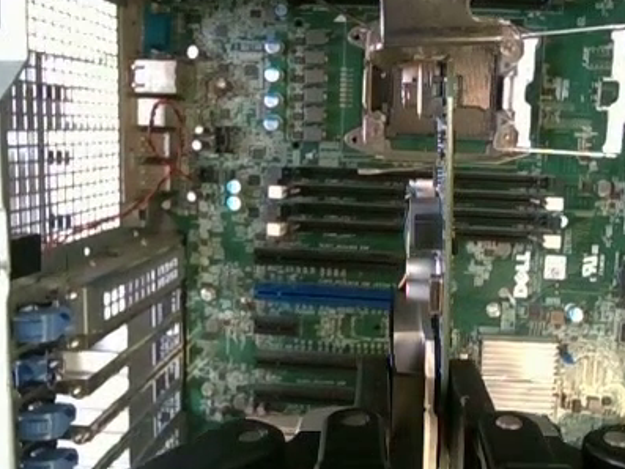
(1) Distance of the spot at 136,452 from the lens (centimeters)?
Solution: 32.0 cm
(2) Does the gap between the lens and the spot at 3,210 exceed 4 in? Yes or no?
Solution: yes
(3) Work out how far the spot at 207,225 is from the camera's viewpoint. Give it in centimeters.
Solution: 36.2 cm
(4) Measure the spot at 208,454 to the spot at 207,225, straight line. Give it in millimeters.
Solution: 268 mm
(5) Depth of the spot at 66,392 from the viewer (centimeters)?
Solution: 26.7 cm
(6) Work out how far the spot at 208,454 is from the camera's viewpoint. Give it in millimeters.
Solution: 101 mm
